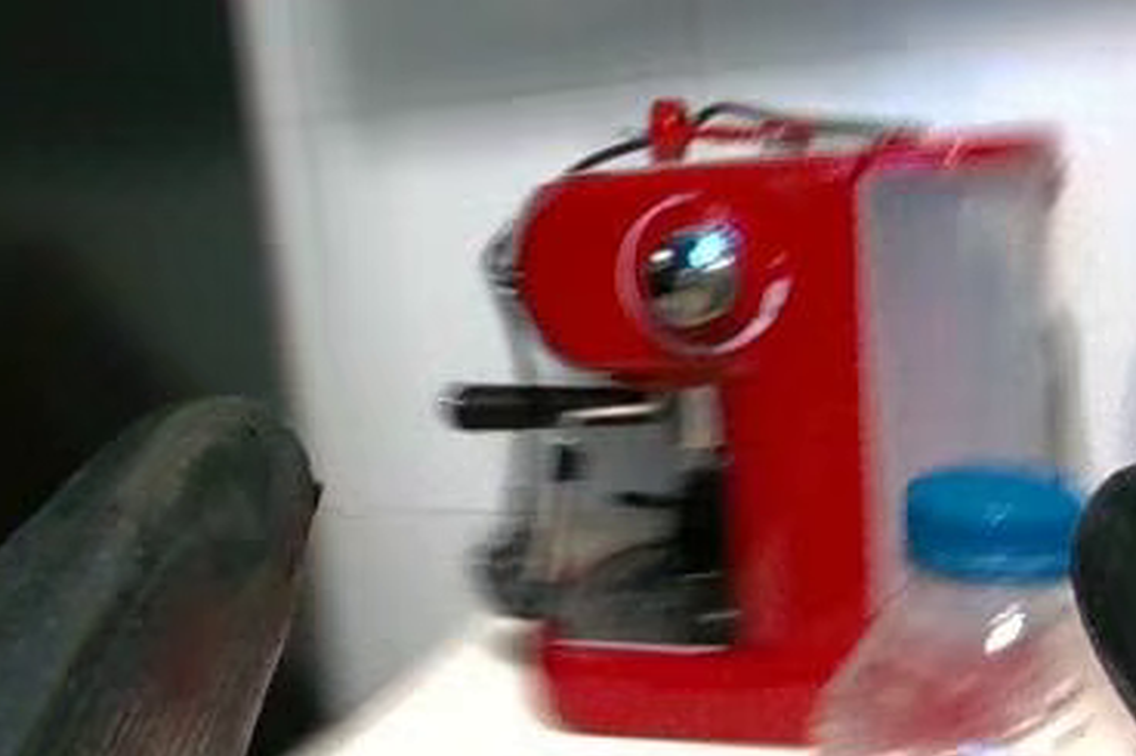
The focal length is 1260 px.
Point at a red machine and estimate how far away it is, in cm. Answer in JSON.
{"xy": [801, 322], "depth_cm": 53.4}
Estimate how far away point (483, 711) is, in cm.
63.7
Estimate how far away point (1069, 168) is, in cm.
68.3
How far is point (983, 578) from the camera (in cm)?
20.1
